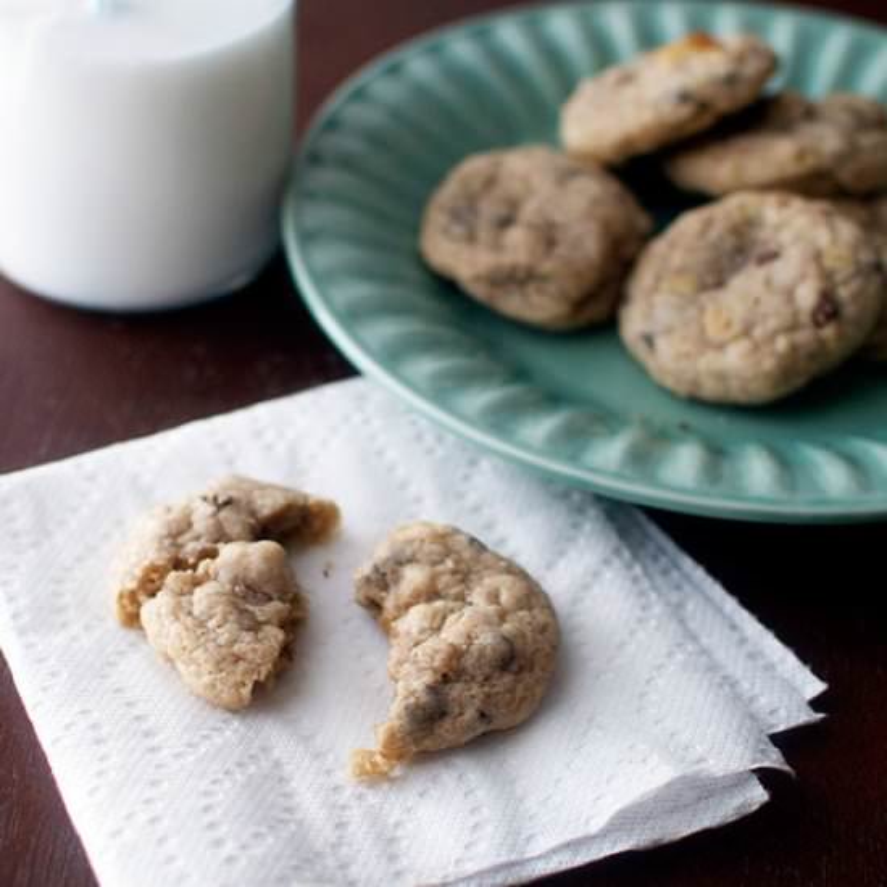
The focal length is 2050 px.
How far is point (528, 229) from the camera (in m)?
0.602
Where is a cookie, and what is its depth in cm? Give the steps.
Position in the image: (452, 642)
Edge pixels: (445, 745), (462, 533)
Apparent size = sqrt((462 - 445)**2 + (745 - 533)**2) = 213 px
Physical size ~ 5.0 cm
Distance = focal length * physical size / apparent size = 2050 * 5.0 / 213 = 48.1 cm
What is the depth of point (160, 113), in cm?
56.7
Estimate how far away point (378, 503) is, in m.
0.539
